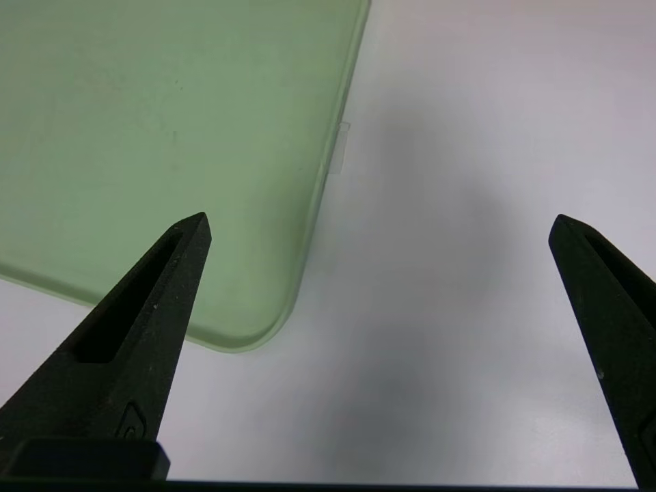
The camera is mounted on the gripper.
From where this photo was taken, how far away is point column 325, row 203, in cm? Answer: It's roughly 25.2 cm from the lens.
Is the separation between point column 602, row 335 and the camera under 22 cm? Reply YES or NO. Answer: YES
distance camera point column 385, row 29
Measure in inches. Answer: It's about 10.1 in away.
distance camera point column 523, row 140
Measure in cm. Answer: Looks like 22.5 cm.
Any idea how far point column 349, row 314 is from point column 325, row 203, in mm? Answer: Looks like 64 mm.
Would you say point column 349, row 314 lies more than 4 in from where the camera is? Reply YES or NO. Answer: YES
